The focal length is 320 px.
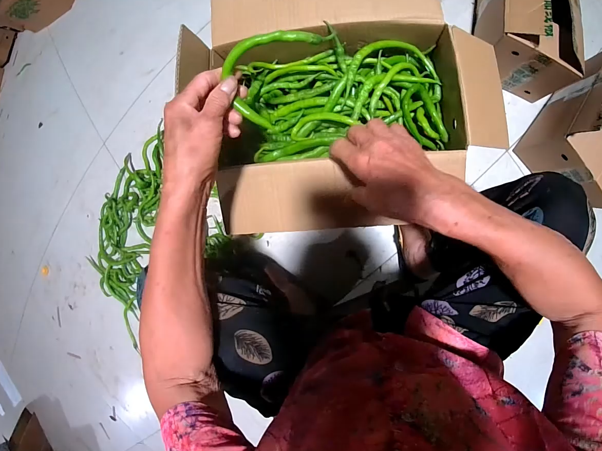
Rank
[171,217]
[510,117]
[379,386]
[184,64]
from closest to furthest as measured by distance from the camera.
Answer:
[171,217]
[379,386]
[184,64]
[510,117]

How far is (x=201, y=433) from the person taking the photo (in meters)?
0.241

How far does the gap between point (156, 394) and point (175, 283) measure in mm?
133

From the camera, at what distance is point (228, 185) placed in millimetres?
429

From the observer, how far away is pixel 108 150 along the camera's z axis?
0.817 metres

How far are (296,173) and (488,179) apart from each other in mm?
517

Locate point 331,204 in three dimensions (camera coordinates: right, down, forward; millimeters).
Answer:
(40, -27, 417)

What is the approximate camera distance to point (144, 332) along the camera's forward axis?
288mm

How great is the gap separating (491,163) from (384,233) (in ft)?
1.063

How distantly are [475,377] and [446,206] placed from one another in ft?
0.667

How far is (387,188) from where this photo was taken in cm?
28.6

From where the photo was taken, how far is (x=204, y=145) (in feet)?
0.871

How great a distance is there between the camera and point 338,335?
17.91 inches

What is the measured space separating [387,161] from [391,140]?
33 mm

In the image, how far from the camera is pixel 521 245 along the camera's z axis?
0.231m

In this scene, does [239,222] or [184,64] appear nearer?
[184,64]

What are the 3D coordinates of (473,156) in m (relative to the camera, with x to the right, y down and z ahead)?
(0.427, -0.175, 0.693)

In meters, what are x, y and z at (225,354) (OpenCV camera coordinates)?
(-0.099, 0.164, 0.374)

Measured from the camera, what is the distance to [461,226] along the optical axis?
25.0cm

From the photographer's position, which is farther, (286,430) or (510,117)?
(510,117)

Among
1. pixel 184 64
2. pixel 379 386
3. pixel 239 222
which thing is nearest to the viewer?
pixel 379 386

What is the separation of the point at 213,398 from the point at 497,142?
495 millimetres
